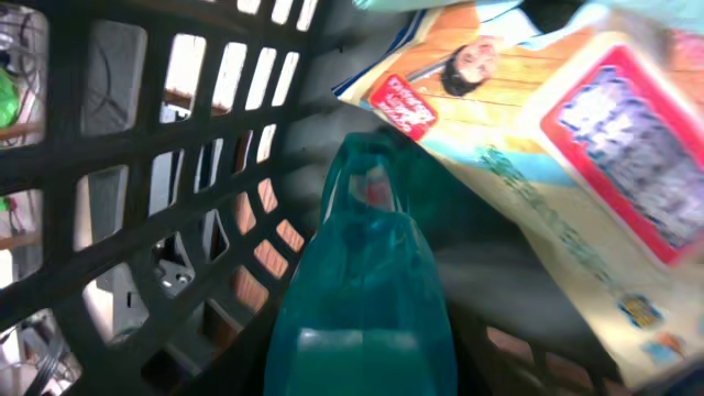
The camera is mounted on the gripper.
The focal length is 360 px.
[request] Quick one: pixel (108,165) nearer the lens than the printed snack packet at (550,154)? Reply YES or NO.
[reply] YES
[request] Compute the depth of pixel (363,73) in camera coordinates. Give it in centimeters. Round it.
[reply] 16 centimeters
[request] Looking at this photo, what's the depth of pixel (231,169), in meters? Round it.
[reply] 0.15 meters
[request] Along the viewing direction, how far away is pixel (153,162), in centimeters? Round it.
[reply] 10 centimeters
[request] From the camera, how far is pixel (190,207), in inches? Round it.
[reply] 5 inches
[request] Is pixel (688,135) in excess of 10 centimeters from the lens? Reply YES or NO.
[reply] YES
